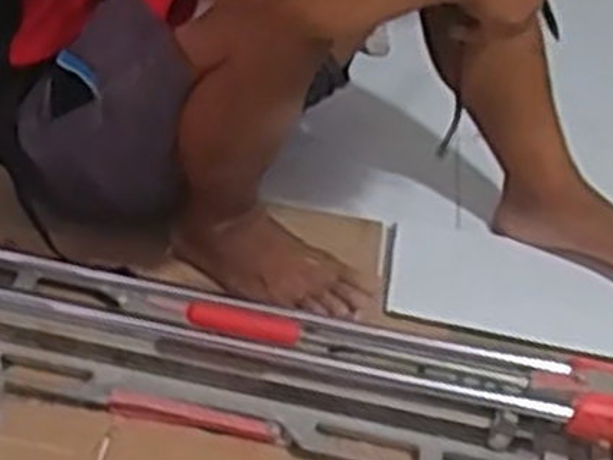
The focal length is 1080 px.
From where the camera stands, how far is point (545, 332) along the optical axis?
45.30 inches

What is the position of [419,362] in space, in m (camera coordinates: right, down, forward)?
(0.102, 0.122, 1.016)

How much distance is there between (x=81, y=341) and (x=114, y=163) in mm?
176

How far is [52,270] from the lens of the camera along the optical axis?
3.472ft

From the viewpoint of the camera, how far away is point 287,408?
1.001 meters

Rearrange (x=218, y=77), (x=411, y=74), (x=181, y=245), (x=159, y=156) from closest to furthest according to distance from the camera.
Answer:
(x=218, y=77)
(x=159, y=156)
(x=181, y=245)
(x=411, y=74)

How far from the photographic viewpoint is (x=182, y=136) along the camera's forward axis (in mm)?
925

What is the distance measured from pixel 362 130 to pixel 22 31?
1.654ft

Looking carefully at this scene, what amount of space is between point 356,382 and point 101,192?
0.295 meters

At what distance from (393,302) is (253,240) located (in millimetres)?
163

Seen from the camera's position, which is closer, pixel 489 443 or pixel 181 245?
pixel 489 443

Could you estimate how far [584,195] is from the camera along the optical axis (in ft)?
3.899

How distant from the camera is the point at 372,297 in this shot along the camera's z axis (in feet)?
3.584

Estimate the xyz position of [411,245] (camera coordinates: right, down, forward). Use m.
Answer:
(0.113, 0.017, 1.199)

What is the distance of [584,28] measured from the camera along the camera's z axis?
158.3 cm

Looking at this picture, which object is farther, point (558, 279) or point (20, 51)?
point (558, 279)

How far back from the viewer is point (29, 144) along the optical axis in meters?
1.008

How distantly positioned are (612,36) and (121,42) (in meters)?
0.901

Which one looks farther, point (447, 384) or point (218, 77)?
point (447, 384)

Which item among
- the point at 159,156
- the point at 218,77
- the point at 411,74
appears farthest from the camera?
the point at 411,74

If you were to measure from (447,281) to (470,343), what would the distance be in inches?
6.15

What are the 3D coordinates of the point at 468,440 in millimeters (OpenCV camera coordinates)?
(142, 188, 994)

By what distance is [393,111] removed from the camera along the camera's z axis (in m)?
1.353
